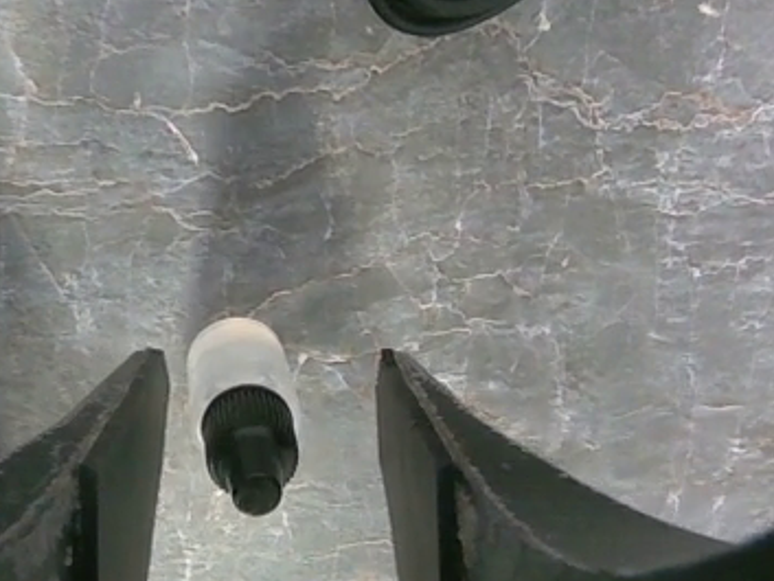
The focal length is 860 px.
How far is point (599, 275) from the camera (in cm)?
18.8
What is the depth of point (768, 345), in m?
0.20
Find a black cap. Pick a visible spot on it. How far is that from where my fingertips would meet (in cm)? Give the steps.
Where the fingertips would meet: pixel (271, 372), depth ≈ 14.9 cm
Black cap: pixel (251, 441), depth ≈ 13.9 cm
Forward = object depth - fingertip depth = 13.9 - 14.9 = -1.0 cm
Right of the fingertips ≈ -0.3 cm
Down from the fingertips ≈ 1.0 cm
Total distance = √(forward² + right² + down²) = √((-1.0)² + (-0.3)² + 1.0²) = 1.4 cm
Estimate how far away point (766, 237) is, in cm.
19.0
